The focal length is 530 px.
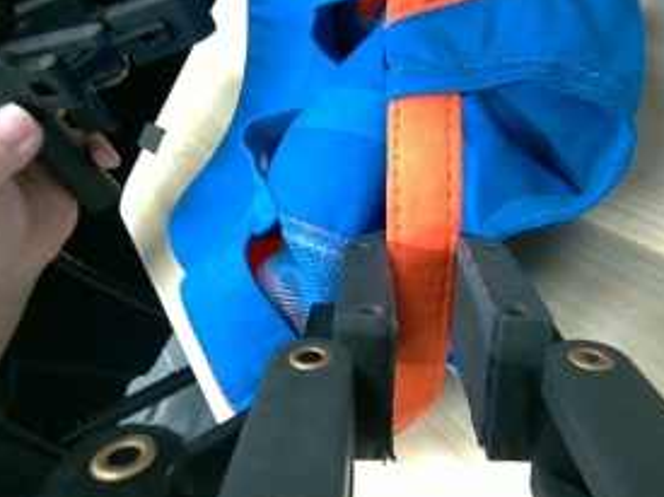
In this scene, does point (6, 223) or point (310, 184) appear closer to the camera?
point (310, 184)

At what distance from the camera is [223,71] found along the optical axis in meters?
0.348

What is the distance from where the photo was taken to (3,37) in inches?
9.35

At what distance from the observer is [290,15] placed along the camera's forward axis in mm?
259

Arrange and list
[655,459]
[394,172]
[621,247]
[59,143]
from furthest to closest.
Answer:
1. [59,143]
2. [621,247]
3. [394,172]
4. [655,459]

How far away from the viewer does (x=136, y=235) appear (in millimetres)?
375

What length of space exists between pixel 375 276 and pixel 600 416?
0.041 metres

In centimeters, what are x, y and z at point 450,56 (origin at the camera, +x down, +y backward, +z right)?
(-3.5, -9.4, 2.2)

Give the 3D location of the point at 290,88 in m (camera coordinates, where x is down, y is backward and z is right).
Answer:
(-0.080, -0.262, -0.020)

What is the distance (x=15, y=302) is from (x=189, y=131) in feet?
0.479

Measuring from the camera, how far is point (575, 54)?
92mm

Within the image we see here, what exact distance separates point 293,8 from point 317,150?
0.497 ft

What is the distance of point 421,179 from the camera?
0.095 meters

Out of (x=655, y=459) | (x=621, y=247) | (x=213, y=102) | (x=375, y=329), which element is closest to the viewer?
(x=655, y=459)

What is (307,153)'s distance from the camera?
0.139m

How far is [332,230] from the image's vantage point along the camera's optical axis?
0.130 m

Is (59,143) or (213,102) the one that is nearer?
(59,143)

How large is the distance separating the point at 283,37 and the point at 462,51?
0.628 feet

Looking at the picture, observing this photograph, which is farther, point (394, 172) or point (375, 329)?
point (394, 172)

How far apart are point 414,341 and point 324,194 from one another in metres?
0.048

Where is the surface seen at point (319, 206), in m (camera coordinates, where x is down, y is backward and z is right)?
(-0.011, -0.135, -0.003)

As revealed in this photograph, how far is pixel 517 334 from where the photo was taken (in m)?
0.072

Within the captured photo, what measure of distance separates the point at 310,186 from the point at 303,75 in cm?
13.6
